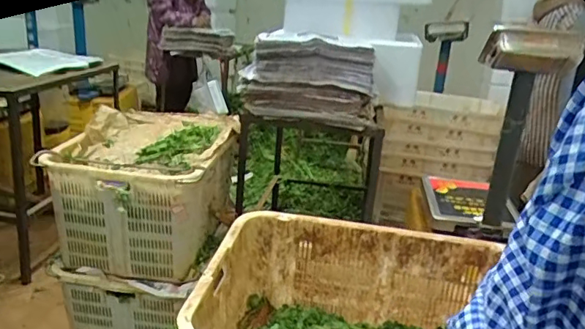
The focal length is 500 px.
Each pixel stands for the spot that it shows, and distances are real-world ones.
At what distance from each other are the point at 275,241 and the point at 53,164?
0.682 m

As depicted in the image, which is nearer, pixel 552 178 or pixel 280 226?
pixel 552 178

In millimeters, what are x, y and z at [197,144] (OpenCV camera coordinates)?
(-339, -70, 1773)

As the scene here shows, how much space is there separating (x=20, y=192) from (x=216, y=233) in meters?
1.326

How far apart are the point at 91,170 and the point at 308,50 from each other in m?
0.822

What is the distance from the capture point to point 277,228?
1157 millimetres

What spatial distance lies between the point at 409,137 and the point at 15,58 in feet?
6.657

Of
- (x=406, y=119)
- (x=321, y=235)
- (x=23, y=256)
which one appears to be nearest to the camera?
(x=321, y=235)

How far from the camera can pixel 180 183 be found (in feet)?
4.488

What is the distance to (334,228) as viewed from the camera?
1.134 metres

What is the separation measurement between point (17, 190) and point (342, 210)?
1732 mm

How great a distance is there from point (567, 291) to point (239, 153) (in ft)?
7.141

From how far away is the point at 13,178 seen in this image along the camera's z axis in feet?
7.951

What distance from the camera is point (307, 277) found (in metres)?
1.198

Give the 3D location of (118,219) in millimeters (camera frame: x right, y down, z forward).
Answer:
(-488, 154, 1394)

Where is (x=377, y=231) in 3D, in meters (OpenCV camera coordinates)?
(0.190, 0.149, 1.122)

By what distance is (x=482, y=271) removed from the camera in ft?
3.596

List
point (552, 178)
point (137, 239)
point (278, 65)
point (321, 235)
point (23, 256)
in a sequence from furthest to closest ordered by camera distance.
point (23, 256) → point (278, 65) → point (137, 239) → point (321, 235) → point (552, 178)

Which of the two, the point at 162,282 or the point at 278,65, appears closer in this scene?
the point at 162,282

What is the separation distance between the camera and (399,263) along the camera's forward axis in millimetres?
1138

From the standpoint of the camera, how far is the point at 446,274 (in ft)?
3.701

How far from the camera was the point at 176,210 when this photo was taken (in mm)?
1420

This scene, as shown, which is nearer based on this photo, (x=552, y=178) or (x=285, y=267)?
(x=552, y=178)
